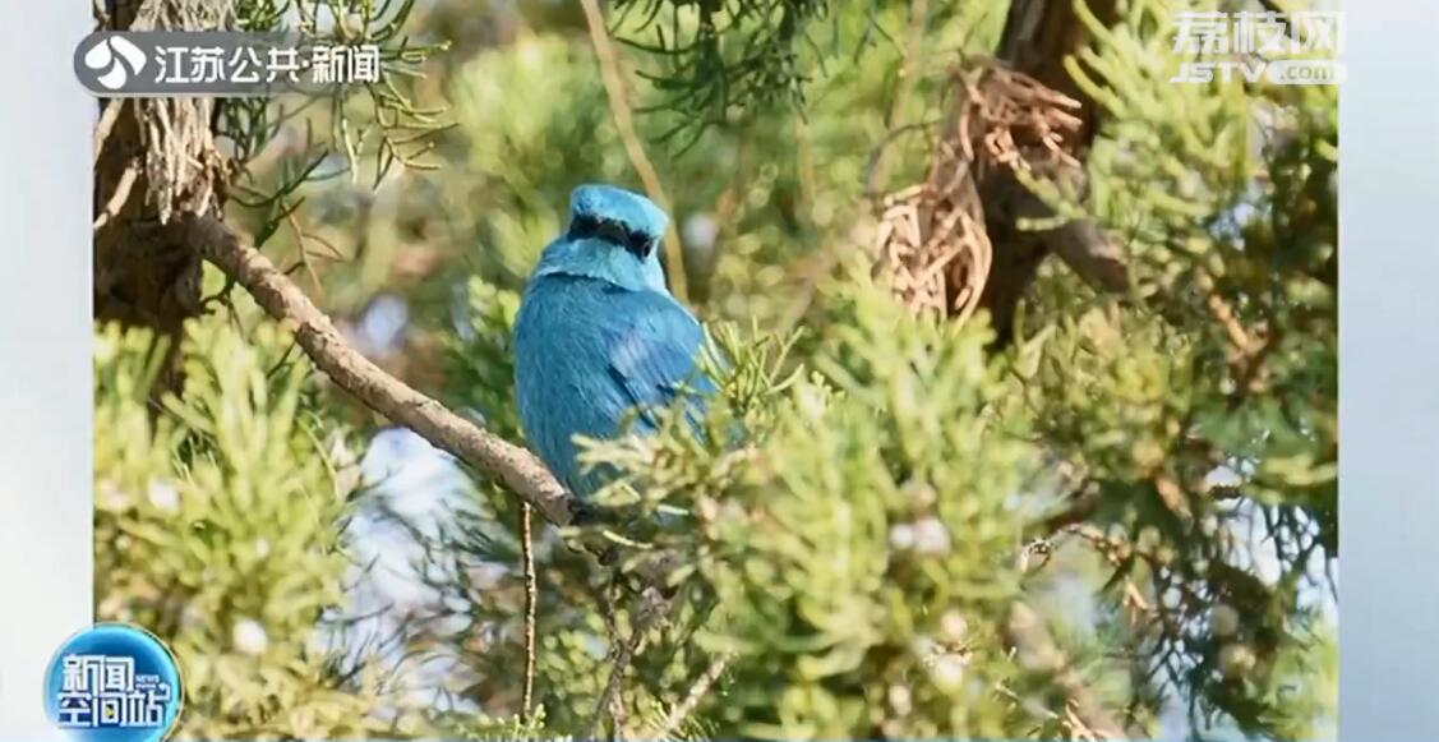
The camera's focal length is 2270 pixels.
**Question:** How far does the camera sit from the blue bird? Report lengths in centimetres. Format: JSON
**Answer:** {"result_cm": 73.1}

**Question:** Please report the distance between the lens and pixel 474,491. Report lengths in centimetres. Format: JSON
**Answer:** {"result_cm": 75.3}

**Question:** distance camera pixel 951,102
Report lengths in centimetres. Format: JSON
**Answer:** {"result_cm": 74.9}

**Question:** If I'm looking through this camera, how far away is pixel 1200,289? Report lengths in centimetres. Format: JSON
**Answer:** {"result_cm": 73.8}

